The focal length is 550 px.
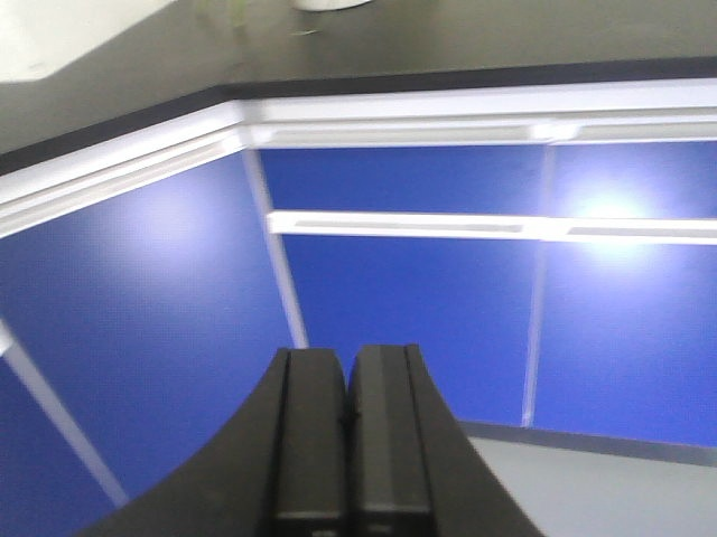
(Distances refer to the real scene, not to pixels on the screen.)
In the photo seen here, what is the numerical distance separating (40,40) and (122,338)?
43.3 cm

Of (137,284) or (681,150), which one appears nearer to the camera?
(681,150)

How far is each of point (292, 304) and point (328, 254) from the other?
0.434 ft

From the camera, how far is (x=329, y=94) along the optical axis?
0.66 m

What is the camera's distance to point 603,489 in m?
1.07

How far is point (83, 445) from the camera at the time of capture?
796mm

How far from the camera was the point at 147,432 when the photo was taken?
0.86 meters

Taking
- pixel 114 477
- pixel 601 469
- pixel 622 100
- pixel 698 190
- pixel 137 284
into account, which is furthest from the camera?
pixel 601 469

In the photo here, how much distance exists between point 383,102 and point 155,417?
586 mm

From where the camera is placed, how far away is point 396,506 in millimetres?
73

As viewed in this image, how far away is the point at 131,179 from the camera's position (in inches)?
26.80

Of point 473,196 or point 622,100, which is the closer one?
point 622,100

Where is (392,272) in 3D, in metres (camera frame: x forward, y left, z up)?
(0.847, -0.070, -0.041)

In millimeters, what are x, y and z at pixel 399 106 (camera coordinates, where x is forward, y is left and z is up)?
(664, -63, 168)

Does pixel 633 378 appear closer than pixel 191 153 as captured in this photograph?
No

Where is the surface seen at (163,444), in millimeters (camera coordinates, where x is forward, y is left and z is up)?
(889, 294, -319)

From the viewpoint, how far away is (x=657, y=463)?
1.04 meters

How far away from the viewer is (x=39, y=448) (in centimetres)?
73.3

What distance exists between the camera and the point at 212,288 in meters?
0.82

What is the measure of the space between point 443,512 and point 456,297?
0.79 m

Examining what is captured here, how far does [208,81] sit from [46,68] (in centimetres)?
27.8

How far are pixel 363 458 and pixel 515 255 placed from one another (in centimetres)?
73.3

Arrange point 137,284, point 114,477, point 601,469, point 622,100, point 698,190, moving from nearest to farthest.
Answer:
point 622,100, point 698,190, point 137,284, point 114,477, point 601,469
